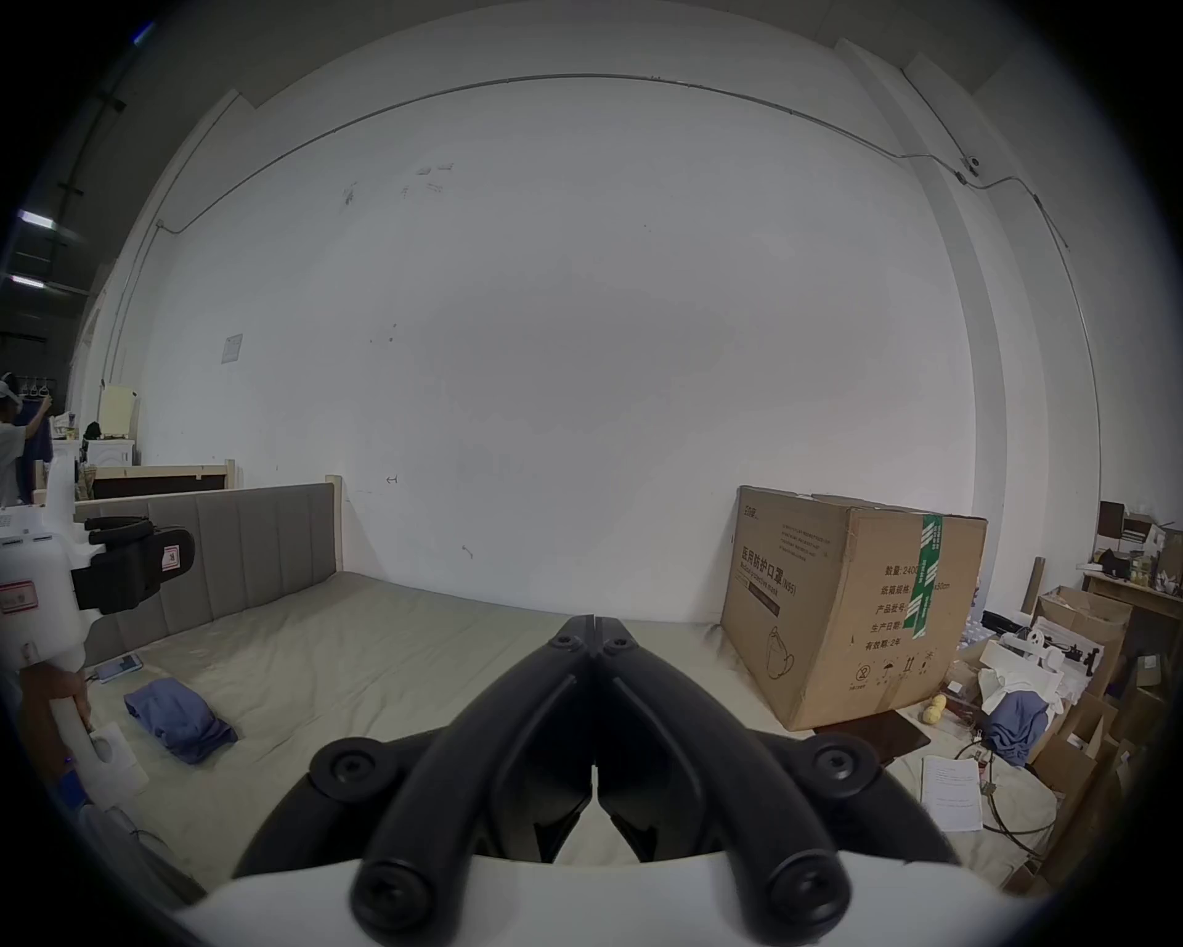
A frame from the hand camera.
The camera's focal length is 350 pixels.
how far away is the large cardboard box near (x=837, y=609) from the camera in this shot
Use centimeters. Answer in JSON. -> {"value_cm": 53.2}
